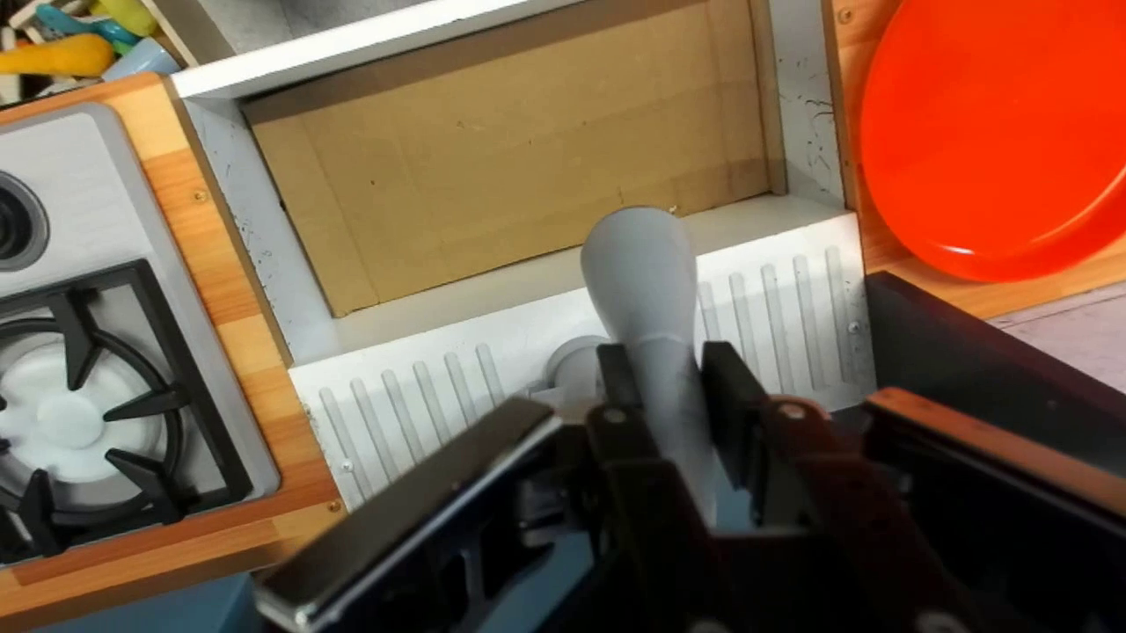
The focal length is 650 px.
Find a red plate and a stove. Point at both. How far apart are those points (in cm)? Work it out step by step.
Red plate: at (995, 90), depth ≈ 31.8 cm
Stove: at (135, 451), depth ≈ 34.0 cm
Difference across the image ≈ 47.4 cm
Depth difference = 34.0 − 31.8 = 2.2 cm
Total distance = √(difference across the image² + depth difference²) = √(47.4² + 2.2²) = 47.5 cm
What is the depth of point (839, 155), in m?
0.350
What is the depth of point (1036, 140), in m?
0.327
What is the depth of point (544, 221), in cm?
43.7
